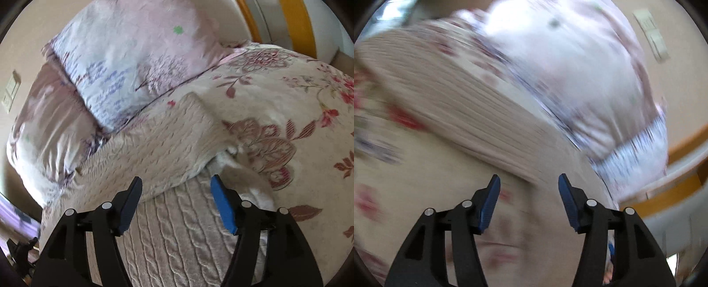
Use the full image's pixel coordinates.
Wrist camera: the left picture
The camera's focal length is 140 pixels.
<question>Now determine: the pillow located at (137, 51) or the spot at pixel (96, 129), which is farther from the camera?</question>
<answer>the spot at pixel (96, 129)</answer>
<question>Find how much deeper the spot at pixel (108, 38) is than the spot at pixel (241, 172) in this image.</question>
<answer>approximately 10.3 centimetres</answer>
<question>How far does the spot at pixel (241, 172) sit from the spot at pixel (254, 216)?</question>
<answer>approximately 5.0 centimetres</answer>
<question>Report the depth value at the spot at pixel (254, 216).</question>
<answer>approximately 6.0 centimetres</answer>
